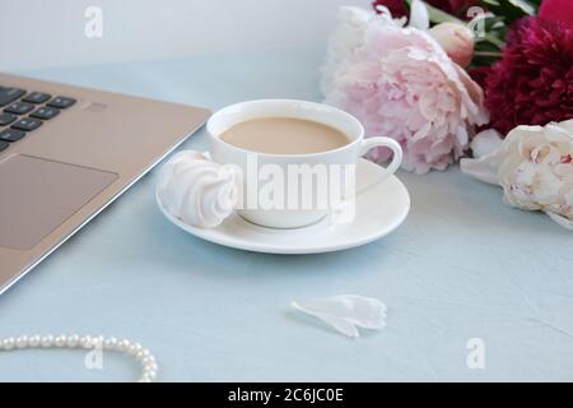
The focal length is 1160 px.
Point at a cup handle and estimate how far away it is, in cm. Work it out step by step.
Pixel: (391, 166)
Edge pixels: (372, 188), (389, 138)
Span in pixels = √((389 − 372)² + (188 − 138)²) = 53 px
True span ≈ 3.2 cm
Distance from the camera = focal length × true span / span in pixels = 1160 × 3.2 / 53 = 70.0 cm
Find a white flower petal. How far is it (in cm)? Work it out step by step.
Pixel: (346, 313)
Edge pixels: (292, 305), (385, 316)
Span in pixels = √((385 − 292)² + (316 − 305)²) = 94 px
True span ≈ 5.0 cm
Distance from the camera = focal length × true span / span in pixels = 1160 × 5.0 / 94 = 61.7 cm
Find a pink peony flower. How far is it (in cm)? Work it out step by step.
Pixel: (403, 89)
Edge pixels: (338, 29), (466, 147)
Span in pixels = √((466 − 338)² + (147 − 29)²) = 174 px
True span ≈ 11.7 cm
Distance from the camera = focal length × true span / span in pixels = 1160 × 11.7 / 174 = 78.0 cm
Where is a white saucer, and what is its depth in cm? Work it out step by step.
Pixel: (320, 233)
Edge pixels: (177, 226), (409, 205)
Span in pixels = √((409 − 177)² + (226 − 205)²) = 233 px
True span ≈ 13.7 cm
Distance from the camera = focal length × true span / span in pixels = 1160 × 13.7 / 233 = 68.2 cm
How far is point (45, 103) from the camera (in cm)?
81.9
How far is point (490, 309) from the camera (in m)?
0.634
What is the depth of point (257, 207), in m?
0.672
